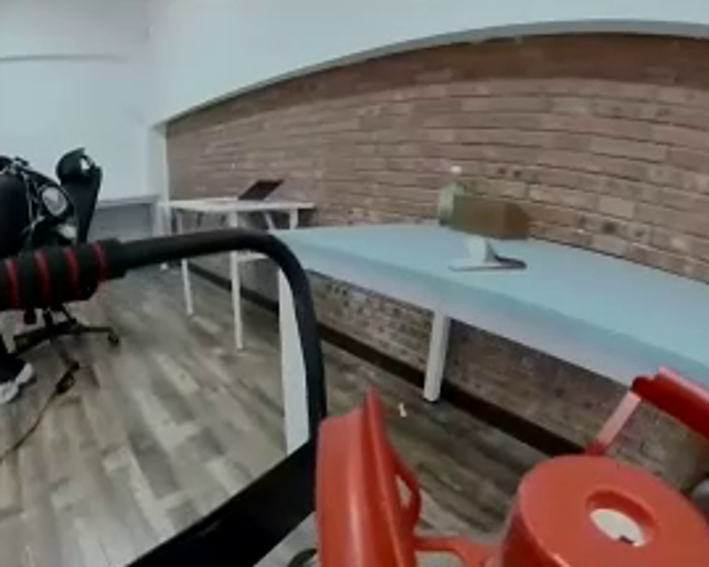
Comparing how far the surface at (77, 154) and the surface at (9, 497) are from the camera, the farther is the surface at (77, 154).
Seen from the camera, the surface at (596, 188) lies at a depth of 1.121 meters.
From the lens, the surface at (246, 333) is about 2.292 meters away.
